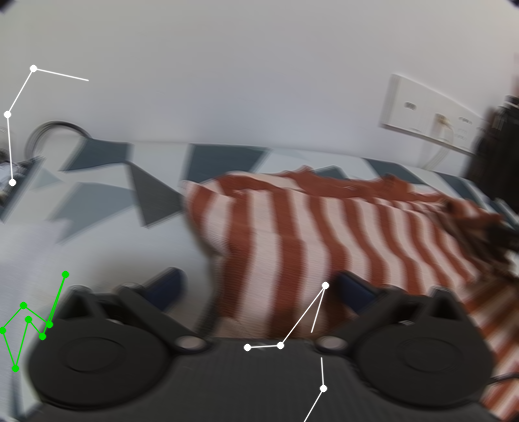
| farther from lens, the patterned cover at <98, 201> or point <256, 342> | the patterned cover at <98, 201> |
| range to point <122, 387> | 3.8 centimetres |
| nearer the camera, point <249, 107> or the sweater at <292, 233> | the sweater at <292, 233> |
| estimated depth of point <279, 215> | 18.6 centimetres |
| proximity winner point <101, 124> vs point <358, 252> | point <358, 252> |
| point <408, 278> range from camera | 15.7 centimetres |
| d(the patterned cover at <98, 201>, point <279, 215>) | 18.4 centimetres |
